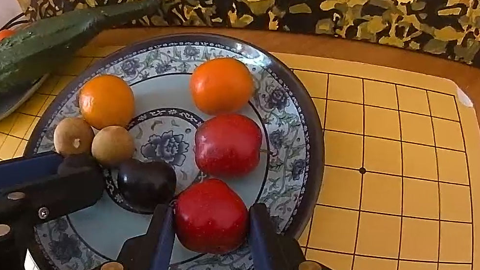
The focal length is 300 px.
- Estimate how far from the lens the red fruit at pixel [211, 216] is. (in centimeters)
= 10.9
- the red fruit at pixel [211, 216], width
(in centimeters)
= 2.8
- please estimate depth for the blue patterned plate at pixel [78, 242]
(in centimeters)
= 14.0
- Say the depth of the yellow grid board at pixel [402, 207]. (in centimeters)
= 12.7
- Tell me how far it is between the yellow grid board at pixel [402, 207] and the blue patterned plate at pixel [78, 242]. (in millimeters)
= 170
